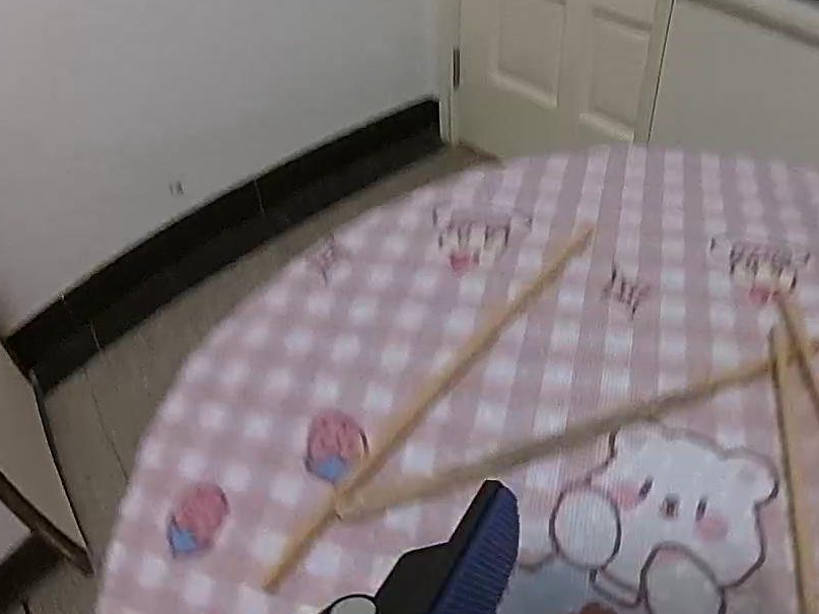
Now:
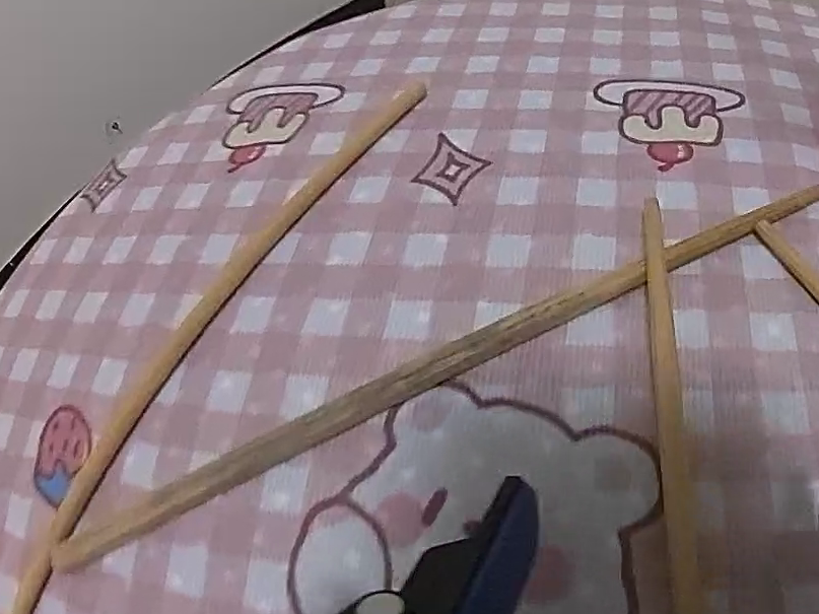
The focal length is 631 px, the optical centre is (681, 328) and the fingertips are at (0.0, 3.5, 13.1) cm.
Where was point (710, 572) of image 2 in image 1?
[805, 529]
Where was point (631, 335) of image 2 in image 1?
[753, 401]
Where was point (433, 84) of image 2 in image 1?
[598, 228]
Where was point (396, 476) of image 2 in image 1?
[620, 470]
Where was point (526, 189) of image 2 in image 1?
[677, 306]
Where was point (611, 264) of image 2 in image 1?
[737, 359]
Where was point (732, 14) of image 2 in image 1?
[796, 191]
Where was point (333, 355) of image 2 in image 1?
[567, 399]
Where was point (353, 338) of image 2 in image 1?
[579, 390]
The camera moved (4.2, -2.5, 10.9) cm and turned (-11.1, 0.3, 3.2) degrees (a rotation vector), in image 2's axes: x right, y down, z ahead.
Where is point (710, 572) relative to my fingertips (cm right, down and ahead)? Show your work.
In image 1: (805, 529)
Lens distortion: small
Corrected for the turn = (805, 529) rotated by (11.1, -0.3, -3.2) degrees = (804, 394)
Shift in y = 394 - 572 = -178 px
Pixels from centre = 394 - 328 = 66 px
Depth = (focal length * move down - pixels from centre * move ahead) / shift = (631 * (-2.5) - 66 * 10.9) / (-178) = (-1577.5 - 719.4) / (-178) = -2296.9 / (-178) = 12.9 cm
Right of the camera ≈ 0.6 cm
Down from the camera ≈ 5.3 cm
Offset = (right, down, depth) - fingertips = (0.6, 5.3, 12.9) - (0.0, 3.5, 13.1) = (0.6, 1.8, -0.2) cm
Between the fingers? maybe
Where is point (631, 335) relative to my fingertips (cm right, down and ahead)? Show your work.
In image 1: (753, 401)
Lens distortion: small
Corrected for the turn = (753, 401) rotated by (11.1, -0.3, -3.2) degrees = (750, 274)
Shift in x = 750 - 631 = 119 px
Pixels from centre = 750 - 681 = 69 px
Depth = (focal length * move right - pixels from centre * move ahead) / shift = (631 * 4.2 - 69 * 10.9) / 119 = (2650.2 - 752.1) / 119 = 1898.1 / 119 = 16.0 cm
Right of the camera = (x - centre x) * depth / focal length = (631 - 681) * 16.0 / 631 = -1.3 cm
Down from the camera = (y - centre y) * depth / focal length = (335 - 328) * 16.0 / 631 = 0.2 cm
Offset = (right, down, depth) - fingertips = (-1.3, 0.2, 16.0) - (0.0, 3.5, 13.1) = (-1.3, -3.3, 2.9) cm
Between the fingers? no
